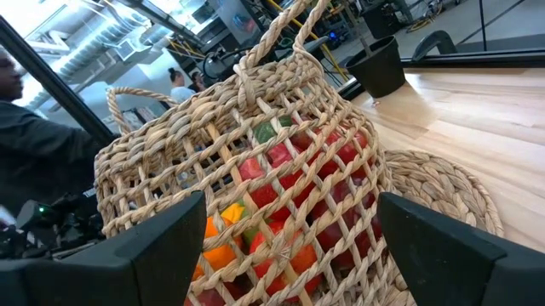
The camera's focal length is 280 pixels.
Along the approach direction, how far must the gripper still advance to reach the orange? Tell me briefly. -> 0.058 meters in the pointing direction.
Is the gap between the fingertips and the red fruit at pixel <305, 258> smaller than 0.25 meters? Return a boolean. -> True
Could you tell me how far to the left or right the orange is from the fingers? Tell me briefly. -> Roughly 0.045 meters to the left.
